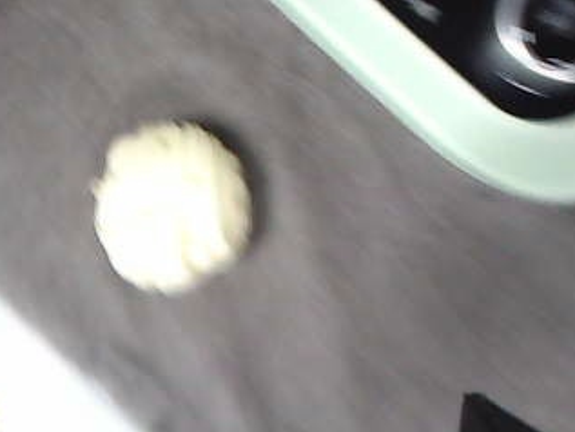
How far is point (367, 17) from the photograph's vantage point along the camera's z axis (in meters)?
0.244

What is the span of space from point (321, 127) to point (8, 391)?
0.154 m

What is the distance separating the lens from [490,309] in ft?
0.976

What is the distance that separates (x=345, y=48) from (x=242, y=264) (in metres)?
0.093

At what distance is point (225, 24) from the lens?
0.985 ft

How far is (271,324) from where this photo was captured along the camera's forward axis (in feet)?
0.985

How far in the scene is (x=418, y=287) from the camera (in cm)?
29.8

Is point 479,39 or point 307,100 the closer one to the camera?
point 479,39

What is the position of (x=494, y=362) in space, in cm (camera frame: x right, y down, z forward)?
(7.3, 5.2, 29.7)

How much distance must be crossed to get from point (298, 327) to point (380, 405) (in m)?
0.040

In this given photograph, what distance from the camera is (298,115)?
0.984ft

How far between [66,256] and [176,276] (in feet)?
0.171

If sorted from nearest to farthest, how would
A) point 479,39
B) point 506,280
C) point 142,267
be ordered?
point 479,39, point 142,267, point 506,280

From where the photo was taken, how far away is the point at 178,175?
0.273 metres

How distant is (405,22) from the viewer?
243 millimetres

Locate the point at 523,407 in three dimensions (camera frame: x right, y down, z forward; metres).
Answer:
(0.083, 0.068, 0.297)

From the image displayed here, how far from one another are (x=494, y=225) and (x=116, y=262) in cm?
13.4

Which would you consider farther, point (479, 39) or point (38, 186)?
point (38, 186)

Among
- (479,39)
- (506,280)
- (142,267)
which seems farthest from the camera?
(506,280)

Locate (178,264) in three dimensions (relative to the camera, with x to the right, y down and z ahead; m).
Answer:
(-0.037, 0.016, 0.273)

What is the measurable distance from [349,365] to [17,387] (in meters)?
0.125

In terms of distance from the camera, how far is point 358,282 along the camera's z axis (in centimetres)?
29.9

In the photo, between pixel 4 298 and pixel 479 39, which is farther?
pixel 4 298
